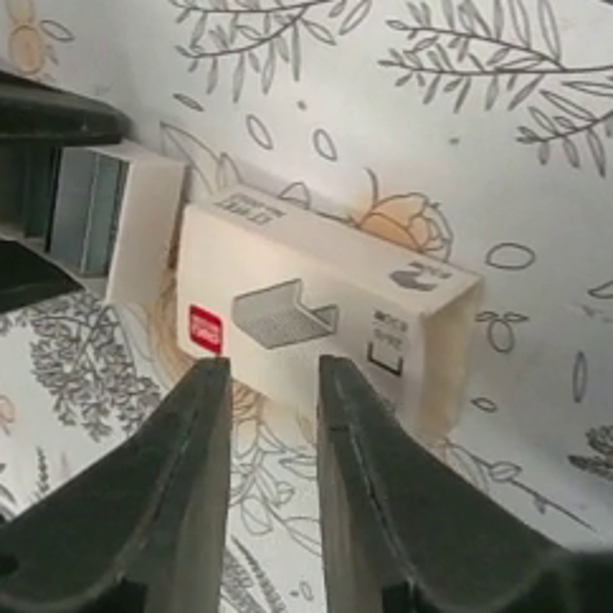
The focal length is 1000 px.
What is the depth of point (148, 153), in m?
0.20
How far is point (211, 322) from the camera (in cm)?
18.5
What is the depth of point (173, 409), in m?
0.12
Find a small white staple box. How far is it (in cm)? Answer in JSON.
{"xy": [284, 290], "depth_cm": 17.2}
